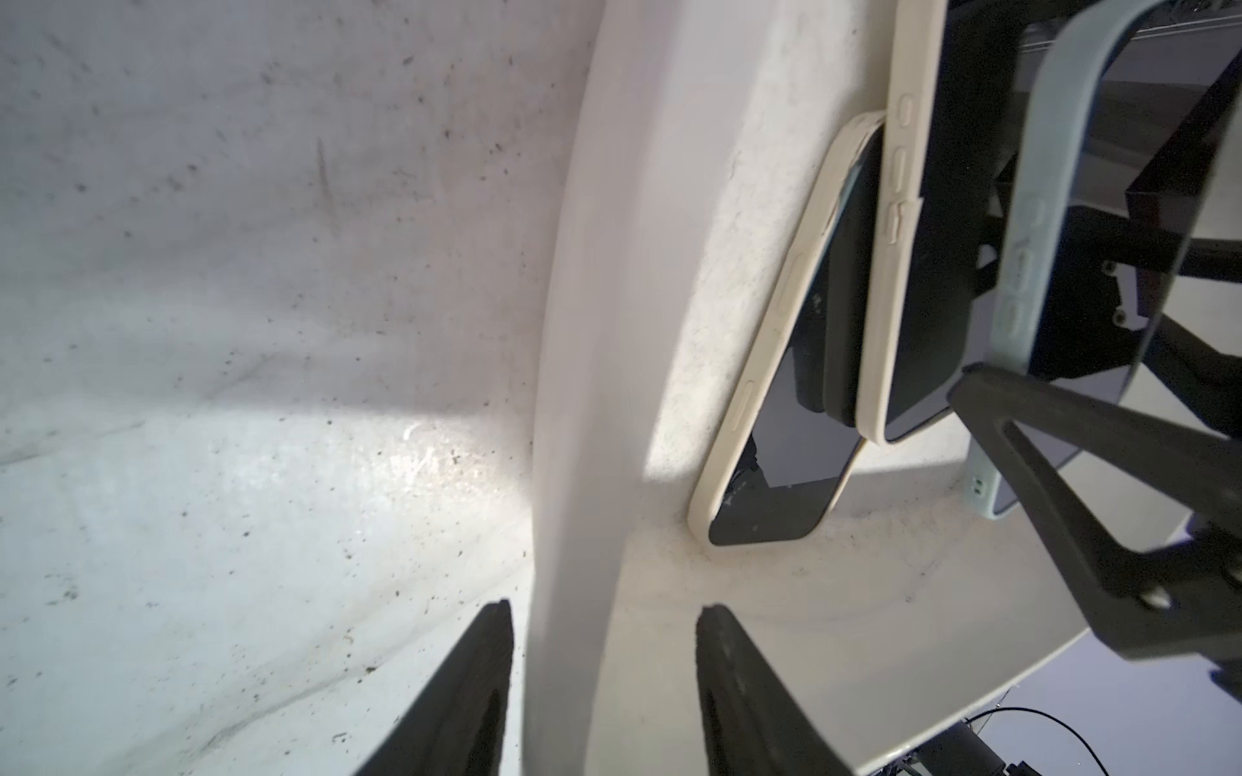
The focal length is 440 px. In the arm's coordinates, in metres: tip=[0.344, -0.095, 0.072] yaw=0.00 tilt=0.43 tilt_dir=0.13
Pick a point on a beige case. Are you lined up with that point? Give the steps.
Beige case: at (847, 147)
Where the gripper would land: (538, 481)
Error right in the picture ≈ 0.101 m
Error up in the picture ≈ 0.092 m
Picture right, in the arm's axes = (cos(yaw), sin(yaw)) = (cos(0.00), sin(0.00)) = (1.000, 0.000)
Picture up, in the arm's axes = (-sin(yaw), cos(yaw)) = (0.000, 1.000)
Move = error right · picture right + error up · picture up = 0.101 · (1.000, 0.000) + 0.092 · (0.000, 1.000) = (0.101, 0.092) m
Target = tip + move = (0.344, -0.095) + (0.101, 0.092) = (0.445, -0.003) m
Length of the move = √(0.101² + 0.092²) = 0.137 m
Lined up (within 0.02 m)? 0.137 ≥ 0.02, so no
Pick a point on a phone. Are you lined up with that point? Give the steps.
Phone: at (783, 456)
Where the gripper would land: (538, 481)
Error right in the picture ≈ 0.101 m
Error up in the picture ≈ -0.015 m (as if seen from straight overhead; perspective puts the point's pixel above the landing spot)
Picture right, in the arm's axes = (cos(yaw), sin(yaw)) = (cos(0.00), sin(0.00)) = (1.000, 0.000)
Picture up, in the arm's axes = (-sin(yaw), cos(yaw)) = (0.000, 1.000)
Move = error right · picture right + error up · picture up = 0.101 · (1.000, 0.000) + (-0.015) · (0.000, 1.000) = (0.101, -0.015) m
Target = tip + move = (0.344, -0.095) + (0.101, -0.015) = (0.445, -0.110) m
Length of the move = √(0.101² + (-0.015)²) = 0.102 m
Lined up (within 0.02 m)? 0.102 ≥ 0.02, so no
